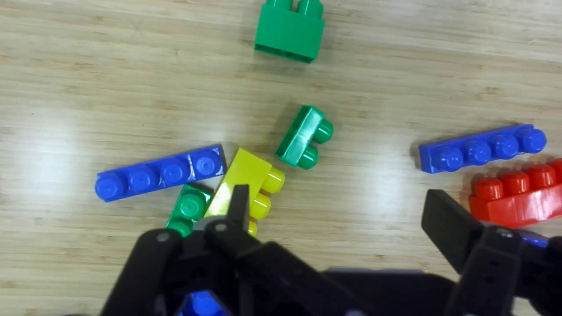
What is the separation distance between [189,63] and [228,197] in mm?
149

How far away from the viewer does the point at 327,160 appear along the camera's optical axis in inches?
14.49

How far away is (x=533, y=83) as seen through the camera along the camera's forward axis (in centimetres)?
37.8

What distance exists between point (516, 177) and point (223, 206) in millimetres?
327

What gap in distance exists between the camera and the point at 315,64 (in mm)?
354

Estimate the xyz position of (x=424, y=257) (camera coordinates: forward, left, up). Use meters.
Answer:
(0.393, -0.174, -0.119)

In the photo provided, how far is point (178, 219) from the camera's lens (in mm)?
333

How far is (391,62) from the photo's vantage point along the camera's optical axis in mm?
361

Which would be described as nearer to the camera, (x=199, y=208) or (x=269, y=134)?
(x=199, y=208)

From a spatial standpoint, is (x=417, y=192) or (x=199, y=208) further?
(x=417, y=192)

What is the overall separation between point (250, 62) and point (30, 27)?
0.728ft

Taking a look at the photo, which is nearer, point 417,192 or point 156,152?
point 156,152

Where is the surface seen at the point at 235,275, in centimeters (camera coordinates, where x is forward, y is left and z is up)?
(10.0, 1.4, -3.6)

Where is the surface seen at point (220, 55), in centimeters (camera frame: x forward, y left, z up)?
(34.4, 6.6, 11.1)

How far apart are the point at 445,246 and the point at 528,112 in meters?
0.341

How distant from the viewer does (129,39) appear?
1.096ft

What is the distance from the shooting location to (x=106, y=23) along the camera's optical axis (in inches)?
12.99

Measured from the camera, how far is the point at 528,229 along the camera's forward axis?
40.3 cm

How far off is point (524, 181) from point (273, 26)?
0.322 meters

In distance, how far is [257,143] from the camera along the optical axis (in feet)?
1.179

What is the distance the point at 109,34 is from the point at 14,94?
11.5 cm
